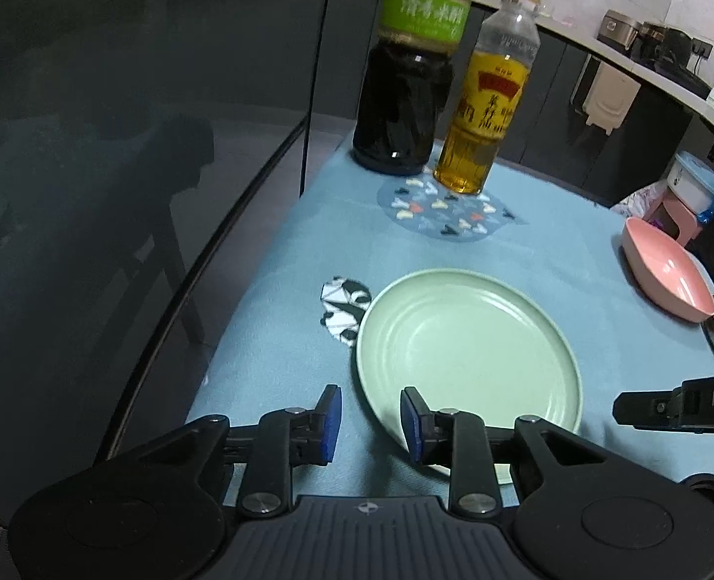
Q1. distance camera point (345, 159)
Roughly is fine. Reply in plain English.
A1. From the lens, point (345, 159) is about 358 millimetres away.

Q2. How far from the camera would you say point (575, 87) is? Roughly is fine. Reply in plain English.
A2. Relative to the camera, point (575, 87) sits at a depth of 1110 millimetres.

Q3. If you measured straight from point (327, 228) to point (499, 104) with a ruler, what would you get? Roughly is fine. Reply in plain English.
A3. The straight-line distance between point (327, 228) and point (499, 104) is 184 millimetres.

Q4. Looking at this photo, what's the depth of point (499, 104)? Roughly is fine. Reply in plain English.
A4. Point (499, 104) has a depth from the camera of 276 millimetres.

